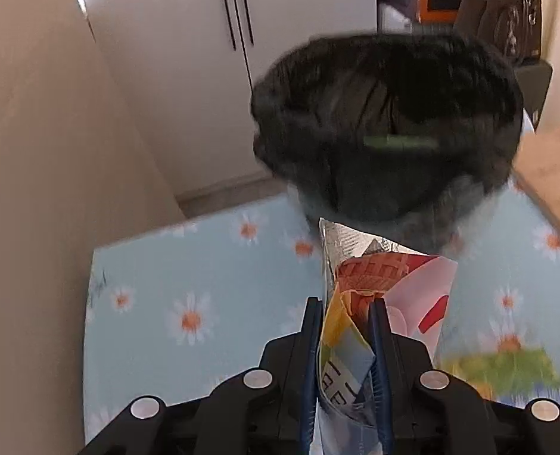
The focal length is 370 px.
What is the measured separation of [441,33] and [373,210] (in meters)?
0.238

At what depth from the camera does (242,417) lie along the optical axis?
0.218 feet

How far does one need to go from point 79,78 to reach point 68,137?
6.05 inches

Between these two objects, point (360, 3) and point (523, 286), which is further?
point (360, 3)

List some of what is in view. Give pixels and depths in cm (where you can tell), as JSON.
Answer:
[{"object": "black bag", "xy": [386, 130]}, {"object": "tabletop", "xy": [165, 308], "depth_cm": 39.4}]

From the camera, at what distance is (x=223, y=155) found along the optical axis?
4.863 ft

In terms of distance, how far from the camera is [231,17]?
1079 millimetres

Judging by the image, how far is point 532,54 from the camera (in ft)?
2.716

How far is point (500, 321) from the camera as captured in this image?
308 millimetres

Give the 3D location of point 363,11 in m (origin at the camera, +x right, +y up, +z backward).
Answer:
(0.274, 0.780, -1.134)

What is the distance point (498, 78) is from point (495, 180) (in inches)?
4.94

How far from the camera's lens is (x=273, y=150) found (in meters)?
0.267

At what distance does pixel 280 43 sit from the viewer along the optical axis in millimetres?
1184

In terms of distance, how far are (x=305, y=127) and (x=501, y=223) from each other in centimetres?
29.6

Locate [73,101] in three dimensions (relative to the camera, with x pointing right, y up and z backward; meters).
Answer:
(-0.378, 0.216, -0.554)

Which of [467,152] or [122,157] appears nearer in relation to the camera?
[467,152]

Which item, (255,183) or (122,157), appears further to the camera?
(255,183)

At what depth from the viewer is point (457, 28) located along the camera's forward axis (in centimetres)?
86.3
